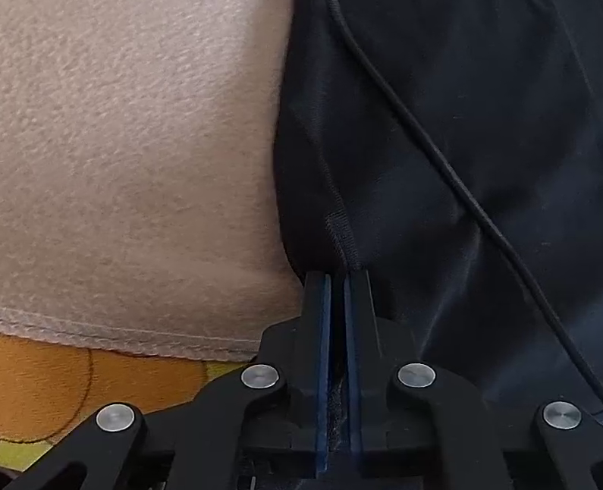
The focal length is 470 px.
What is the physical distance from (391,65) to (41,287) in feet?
0.548

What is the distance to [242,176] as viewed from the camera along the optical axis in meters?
0.152

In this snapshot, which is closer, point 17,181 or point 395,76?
point 17,181

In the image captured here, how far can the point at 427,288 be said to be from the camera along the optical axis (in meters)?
0.155

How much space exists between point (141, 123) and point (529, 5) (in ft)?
0.938

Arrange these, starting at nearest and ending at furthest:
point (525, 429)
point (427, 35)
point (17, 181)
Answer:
point (525, 429) → point (17, 181) → point (427, 35)

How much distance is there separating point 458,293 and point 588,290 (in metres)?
0.086

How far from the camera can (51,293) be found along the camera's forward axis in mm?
118

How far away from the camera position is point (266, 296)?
14.1 centimetres

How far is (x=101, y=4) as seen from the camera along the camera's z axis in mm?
153

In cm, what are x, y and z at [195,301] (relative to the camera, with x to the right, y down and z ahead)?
(-3.1, 1.7, 13.3)

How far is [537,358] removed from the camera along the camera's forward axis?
16.4 cm

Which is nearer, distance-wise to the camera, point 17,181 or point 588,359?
point 17,181

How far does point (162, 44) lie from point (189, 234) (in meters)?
0.075

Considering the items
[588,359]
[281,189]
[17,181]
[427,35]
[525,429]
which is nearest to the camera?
[525,429]

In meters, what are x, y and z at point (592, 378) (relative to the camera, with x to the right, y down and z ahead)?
(0.122, 0.063, 0.167)

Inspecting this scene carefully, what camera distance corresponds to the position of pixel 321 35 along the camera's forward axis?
182 mm

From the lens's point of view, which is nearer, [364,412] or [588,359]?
[364,412]

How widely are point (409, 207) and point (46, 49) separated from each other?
0.478 ft

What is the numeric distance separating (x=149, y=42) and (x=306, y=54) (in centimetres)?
6.3

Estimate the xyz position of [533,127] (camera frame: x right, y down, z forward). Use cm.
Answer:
(12.5, -6.0, 22.3)

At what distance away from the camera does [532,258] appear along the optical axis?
0.186 metres

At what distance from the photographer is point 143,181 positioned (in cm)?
13.9
